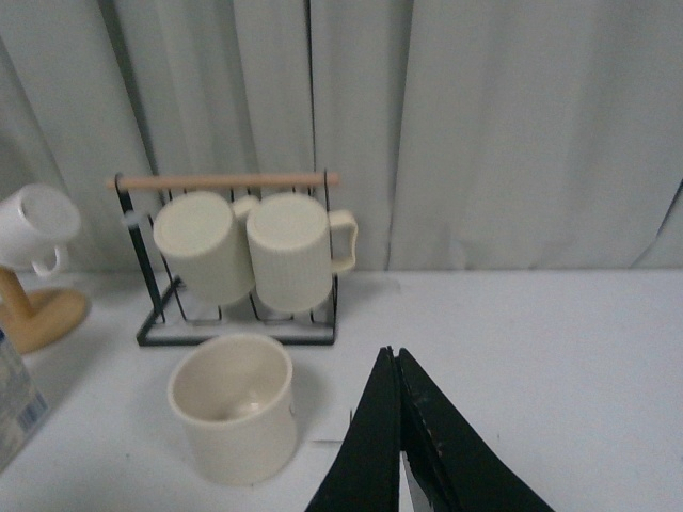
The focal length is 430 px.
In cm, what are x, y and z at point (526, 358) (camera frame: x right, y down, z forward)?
(19.7, 10.5, 45.2)

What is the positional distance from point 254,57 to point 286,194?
14.6cm

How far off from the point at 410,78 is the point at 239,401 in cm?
35.8

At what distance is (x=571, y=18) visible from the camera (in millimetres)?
402

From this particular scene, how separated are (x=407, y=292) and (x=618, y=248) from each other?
28.7 cm

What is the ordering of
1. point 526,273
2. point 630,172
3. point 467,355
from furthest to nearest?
1. point 526,273
2. point 630,172
3. point 467,355

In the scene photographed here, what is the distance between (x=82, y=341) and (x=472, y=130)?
505mm

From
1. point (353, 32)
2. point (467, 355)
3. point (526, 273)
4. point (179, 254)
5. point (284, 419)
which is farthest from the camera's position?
point (526, 273)

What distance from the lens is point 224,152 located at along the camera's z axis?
49.4 centimetres

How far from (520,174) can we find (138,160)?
450mm

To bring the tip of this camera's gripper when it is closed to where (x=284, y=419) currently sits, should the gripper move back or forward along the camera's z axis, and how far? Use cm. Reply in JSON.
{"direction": "forward", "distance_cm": 22.4}

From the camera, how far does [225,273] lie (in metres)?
0.411

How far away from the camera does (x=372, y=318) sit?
1.693ft

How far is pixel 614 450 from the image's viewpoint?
358 millimetres

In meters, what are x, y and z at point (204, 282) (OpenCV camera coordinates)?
(-0.133, 0.020, 0.412)

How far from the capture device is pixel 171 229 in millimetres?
388

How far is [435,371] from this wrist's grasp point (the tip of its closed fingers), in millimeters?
363

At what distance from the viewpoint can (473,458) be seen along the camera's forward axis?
0.065 m

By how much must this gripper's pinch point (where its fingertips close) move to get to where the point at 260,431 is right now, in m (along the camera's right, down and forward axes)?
(-0.066, 0.100, 0.205)

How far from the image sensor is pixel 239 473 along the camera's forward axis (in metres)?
0.324

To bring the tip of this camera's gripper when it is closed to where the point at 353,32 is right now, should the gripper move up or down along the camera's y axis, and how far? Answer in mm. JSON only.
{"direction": "up", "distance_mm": 245}

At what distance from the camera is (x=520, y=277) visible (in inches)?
22.82

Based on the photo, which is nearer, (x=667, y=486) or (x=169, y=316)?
(x=667, y=486)

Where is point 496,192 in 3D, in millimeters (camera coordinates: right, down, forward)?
(186, -82, 509)

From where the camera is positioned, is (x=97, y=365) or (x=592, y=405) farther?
(x=97, y=365)

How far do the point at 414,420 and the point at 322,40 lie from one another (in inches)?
16.41

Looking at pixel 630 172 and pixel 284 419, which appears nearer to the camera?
pixel 284 419
